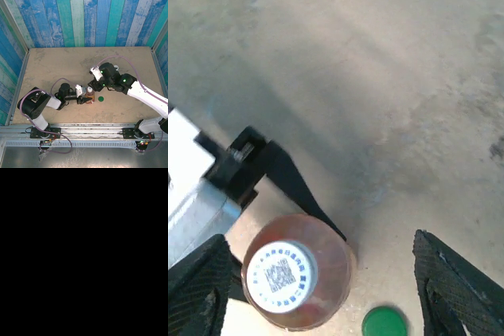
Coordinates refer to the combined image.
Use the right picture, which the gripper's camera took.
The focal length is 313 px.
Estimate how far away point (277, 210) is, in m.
0.33
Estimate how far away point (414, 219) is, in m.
0.32
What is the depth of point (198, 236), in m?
0.13
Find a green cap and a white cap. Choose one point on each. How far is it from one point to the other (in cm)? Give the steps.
Green cap: at (384, 321), depth ≈ 28.3 cm
White cap: at (278, 274), depth ≈ 13.7 cm
Gap across the image ≈ 13.2 cm
Depth gap = 28.3 - 13.7 = 14.6 cm
Total distance = √(gap across the image² + depth gap²) = √(13.2² + 14.6²) = 19.7 cm
